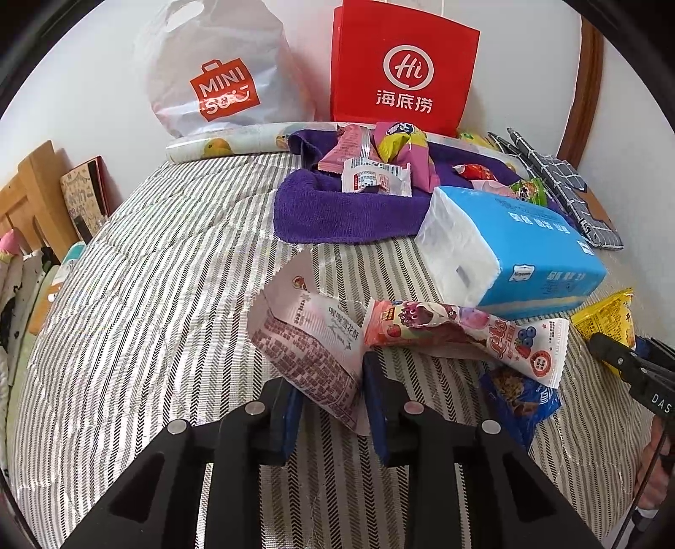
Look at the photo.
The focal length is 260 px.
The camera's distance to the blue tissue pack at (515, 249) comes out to 0.113 meters.
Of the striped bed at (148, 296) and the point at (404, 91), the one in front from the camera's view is the striped bed at (148, 296).
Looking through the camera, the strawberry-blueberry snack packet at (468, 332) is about 0.113 meters away.
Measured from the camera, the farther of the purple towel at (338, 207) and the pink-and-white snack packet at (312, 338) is the purple towel.
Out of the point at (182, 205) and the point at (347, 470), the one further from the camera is the point at (182, 205).
